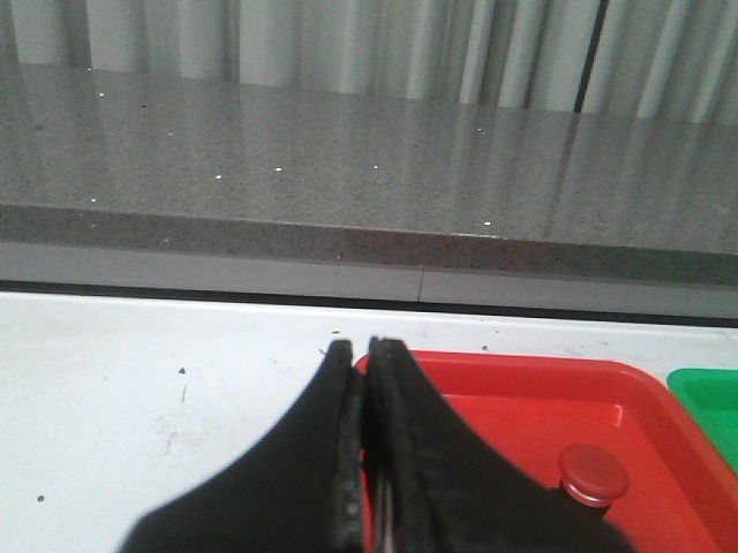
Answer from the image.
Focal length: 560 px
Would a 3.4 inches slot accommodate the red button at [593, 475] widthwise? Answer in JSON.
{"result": true}
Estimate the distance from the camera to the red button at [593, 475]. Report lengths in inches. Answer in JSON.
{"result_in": 13}
